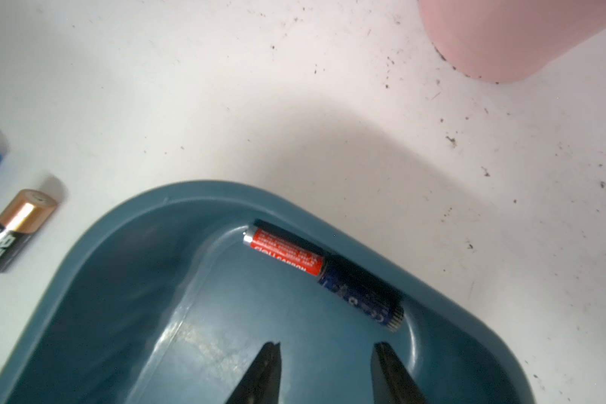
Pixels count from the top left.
The pink pen cup at pixel <525, 35>: left or right of the hand?
A: right
B: left
-> A: right
Given the gripper's current pointing direction, how far ahead of the fingertips is the pink pen cup at pixel <525, 35>?
A: 1.4 inches
B: 2.5 inches
-> B: 2.5 inches
Up or down, and how much, to bring the fingers in line with the pink pen cup at pixel <525, 35> in the wrist camera picture?
A: up by 4.0 inches
B: down by 4.0 inches
-> A: up by 4.0 inches
